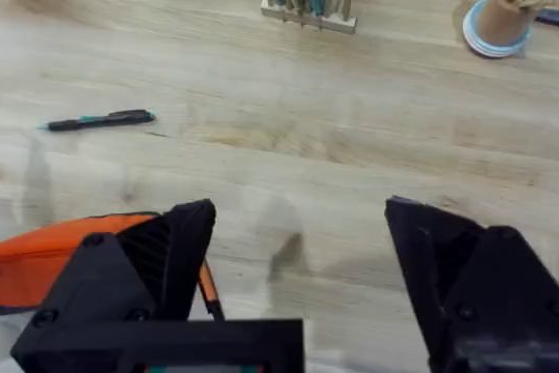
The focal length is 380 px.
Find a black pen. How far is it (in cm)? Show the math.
Position in the image: (130, 117)
Edges: (40, 126), (154, 115)
Span in the image = sqrt((154 - 40)^2 + (126 - 115)^2) = 115 px
Actual span: about 14.9 cm
Distance = focal length * actual span / span in the image = 380 * 14.9 / 115 = 49.2 cm
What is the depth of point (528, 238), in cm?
43.0
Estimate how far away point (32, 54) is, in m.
0.507
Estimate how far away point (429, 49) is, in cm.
49.4
